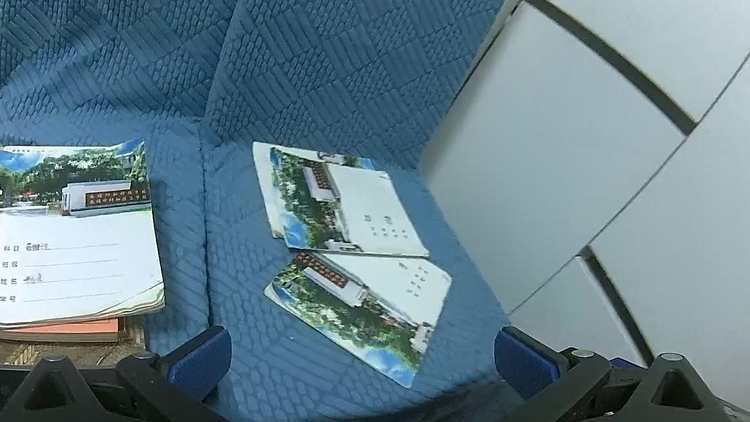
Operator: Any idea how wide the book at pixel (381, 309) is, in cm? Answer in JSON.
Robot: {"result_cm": 18.1}
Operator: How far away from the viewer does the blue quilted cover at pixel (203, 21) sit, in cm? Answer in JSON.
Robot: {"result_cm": 45.5}
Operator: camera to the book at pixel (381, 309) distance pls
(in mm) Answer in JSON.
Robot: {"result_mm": 464}
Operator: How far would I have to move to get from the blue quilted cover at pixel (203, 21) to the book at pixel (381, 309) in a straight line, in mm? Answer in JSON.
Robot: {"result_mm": 427}
